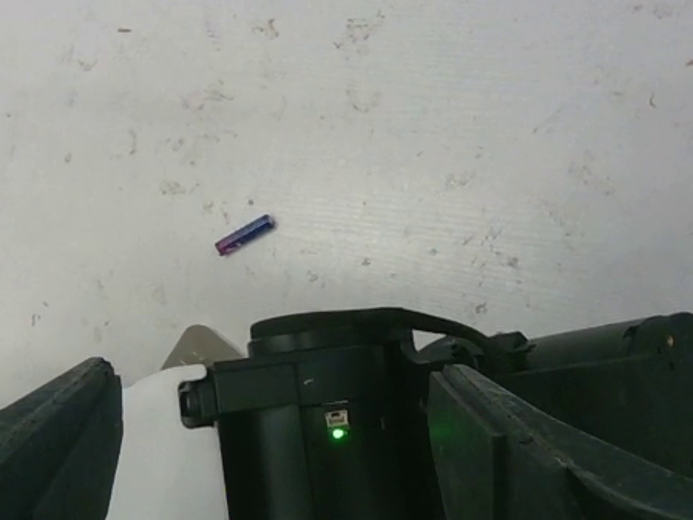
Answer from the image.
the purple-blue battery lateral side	left
